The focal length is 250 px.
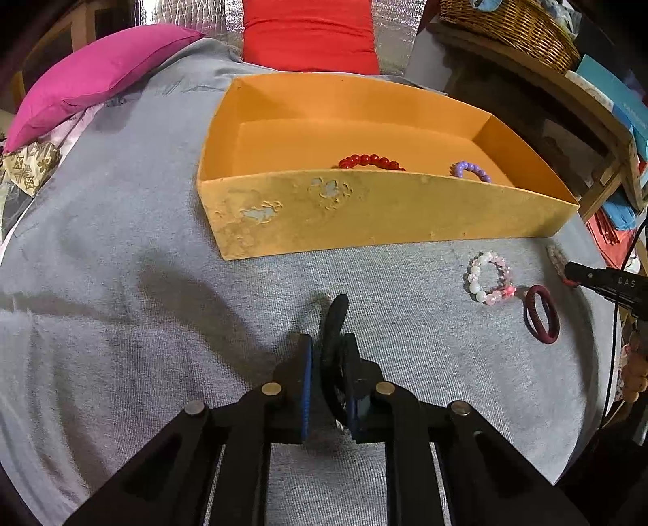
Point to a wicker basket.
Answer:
[510, 24]

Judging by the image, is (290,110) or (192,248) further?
(290,110)

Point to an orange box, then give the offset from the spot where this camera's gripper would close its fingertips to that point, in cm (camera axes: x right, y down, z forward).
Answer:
[364,218], offset (2.3, -6.8, 0.4)

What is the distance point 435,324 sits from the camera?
137 millimetres

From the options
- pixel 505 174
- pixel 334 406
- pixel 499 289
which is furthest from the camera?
pixel 505 174

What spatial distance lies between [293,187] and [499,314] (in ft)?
0.521

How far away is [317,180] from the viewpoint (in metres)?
0.106

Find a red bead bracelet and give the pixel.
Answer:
(371, 160)

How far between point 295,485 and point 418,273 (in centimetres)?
14.3

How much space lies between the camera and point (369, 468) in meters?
0.095

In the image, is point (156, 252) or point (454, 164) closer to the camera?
point (156, 252)

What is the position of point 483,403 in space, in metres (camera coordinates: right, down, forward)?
(0.096, 0.076, 0.113)

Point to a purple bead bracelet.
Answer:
[472,168]

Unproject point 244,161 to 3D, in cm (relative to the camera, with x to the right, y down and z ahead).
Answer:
(-7.1, -10.4, 19.6)

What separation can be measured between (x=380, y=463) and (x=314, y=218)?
0.432 ft

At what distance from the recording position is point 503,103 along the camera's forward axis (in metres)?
0.573

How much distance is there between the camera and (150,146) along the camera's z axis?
0.209 meters

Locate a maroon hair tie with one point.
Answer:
(541, 316)

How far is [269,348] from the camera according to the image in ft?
0.403

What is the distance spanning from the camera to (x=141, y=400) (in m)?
0.095

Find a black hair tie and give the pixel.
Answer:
(335, 319)

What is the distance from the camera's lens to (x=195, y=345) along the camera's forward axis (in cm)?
11.7

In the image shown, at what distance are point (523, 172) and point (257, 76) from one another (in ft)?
1.143
